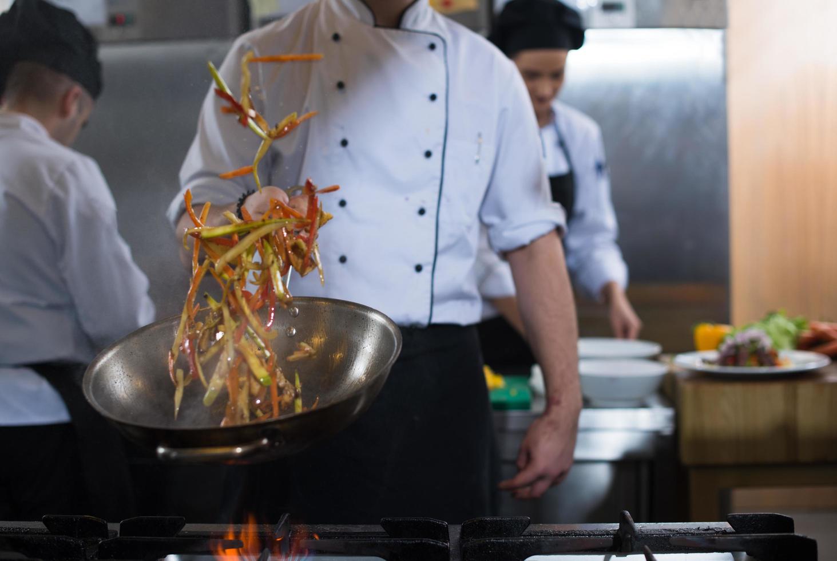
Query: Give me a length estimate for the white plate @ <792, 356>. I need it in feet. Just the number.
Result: 1
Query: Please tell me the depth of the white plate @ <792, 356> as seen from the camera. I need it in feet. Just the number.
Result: 8
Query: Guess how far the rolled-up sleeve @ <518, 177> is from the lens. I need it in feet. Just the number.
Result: 6
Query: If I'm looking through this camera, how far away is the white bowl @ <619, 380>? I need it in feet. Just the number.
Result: 8
